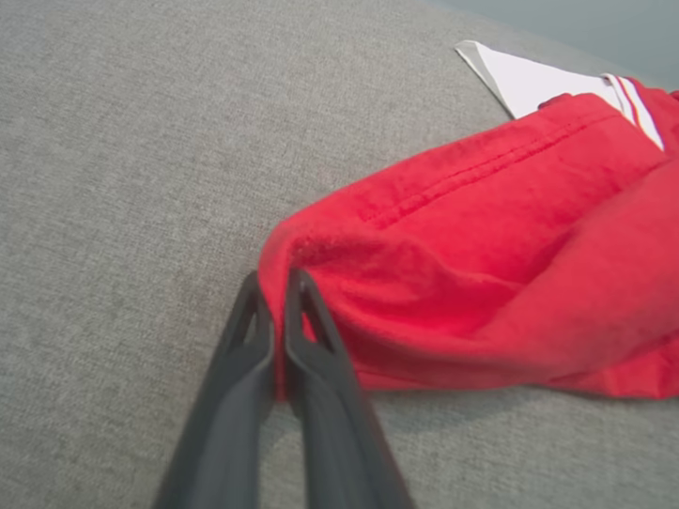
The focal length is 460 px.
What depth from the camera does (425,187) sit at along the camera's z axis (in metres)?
0.178

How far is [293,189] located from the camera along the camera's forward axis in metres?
0.177

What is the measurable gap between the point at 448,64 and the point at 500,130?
0.299 feet

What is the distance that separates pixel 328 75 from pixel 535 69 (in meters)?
0.153

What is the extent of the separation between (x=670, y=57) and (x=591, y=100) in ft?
2.013

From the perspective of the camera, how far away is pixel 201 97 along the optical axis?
0.194m

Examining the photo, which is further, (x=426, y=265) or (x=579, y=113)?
(x=579, y=113)

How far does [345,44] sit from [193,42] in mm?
86

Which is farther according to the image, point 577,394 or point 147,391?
point 577,394

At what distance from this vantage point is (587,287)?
15.2 cm

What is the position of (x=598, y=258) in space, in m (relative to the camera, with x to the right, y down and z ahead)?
(0.084, 0.001, 0.158)

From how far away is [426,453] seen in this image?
0.139 metres

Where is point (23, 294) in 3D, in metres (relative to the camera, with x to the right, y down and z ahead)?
(-0.095, 0.012, 0.127)

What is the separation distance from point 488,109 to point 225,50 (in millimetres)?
142

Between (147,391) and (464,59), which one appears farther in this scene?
(464,59)

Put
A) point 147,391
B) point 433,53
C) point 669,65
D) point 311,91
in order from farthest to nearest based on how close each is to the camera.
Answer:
1. point 669,65
2. point 433,53
3. point 311,91
4. point 147,391

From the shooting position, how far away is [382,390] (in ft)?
0.474

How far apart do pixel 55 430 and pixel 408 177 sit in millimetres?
142

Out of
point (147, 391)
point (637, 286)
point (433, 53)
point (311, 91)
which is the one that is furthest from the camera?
point (433, 53)

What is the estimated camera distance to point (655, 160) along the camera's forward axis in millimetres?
230

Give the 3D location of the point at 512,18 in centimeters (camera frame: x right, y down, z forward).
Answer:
(24.7, -33.9, 67.7)

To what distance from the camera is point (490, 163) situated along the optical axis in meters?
0.198

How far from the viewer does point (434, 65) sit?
0.274 metres
